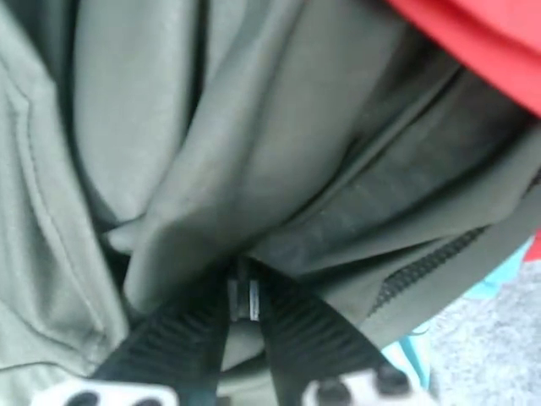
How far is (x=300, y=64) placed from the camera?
11.1cm

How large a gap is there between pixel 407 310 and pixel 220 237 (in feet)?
0.255

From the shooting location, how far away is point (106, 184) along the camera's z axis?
130mm

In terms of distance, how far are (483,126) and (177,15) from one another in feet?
0.340

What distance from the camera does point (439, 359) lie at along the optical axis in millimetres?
176

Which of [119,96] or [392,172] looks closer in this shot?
[119,96]

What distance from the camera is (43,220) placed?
0.439ft

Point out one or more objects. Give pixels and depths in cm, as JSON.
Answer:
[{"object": "grey-green garment", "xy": [212, 152], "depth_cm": 11.4}]

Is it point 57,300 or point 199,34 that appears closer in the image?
point 199,34

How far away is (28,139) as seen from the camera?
0.112m

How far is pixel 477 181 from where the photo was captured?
13.0 centimetres

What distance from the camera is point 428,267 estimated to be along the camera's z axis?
0.138 m

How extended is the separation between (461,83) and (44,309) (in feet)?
0.575

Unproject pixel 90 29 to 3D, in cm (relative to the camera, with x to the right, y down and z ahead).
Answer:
(-5.0, -4.8, 10.6)

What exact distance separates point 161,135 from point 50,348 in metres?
0.110

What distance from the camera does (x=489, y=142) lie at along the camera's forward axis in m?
0.131

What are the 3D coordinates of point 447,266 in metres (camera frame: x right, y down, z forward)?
(0.063, 0.022, 0.136)
